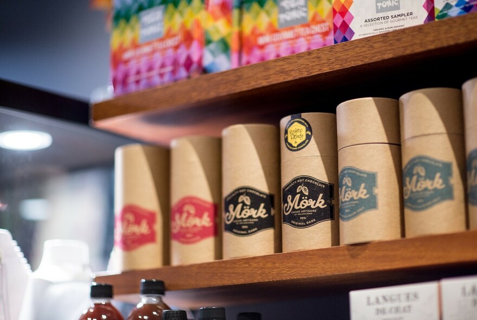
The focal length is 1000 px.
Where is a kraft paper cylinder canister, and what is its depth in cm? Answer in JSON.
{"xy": [433, 161], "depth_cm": 122.4}
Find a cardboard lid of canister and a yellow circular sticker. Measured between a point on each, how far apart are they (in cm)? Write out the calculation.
Cardboard lid of canister: pixel (367, 121), depth ≈ 128.0 cm
Yellow circular sticker: pixel (297, 133), depth ≈ 134.9 cm
Gap across the image ≈ 8.7 cm
Depth gap = 134.9 − 128.0 = 6.9 cm
Distance = √(gap across the image² + depth gap²) = √(8.7² + 6.9²) = 11.1 cm
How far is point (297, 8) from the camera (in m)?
1.40
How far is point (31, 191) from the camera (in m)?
1.67
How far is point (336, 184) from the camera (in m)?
1.33
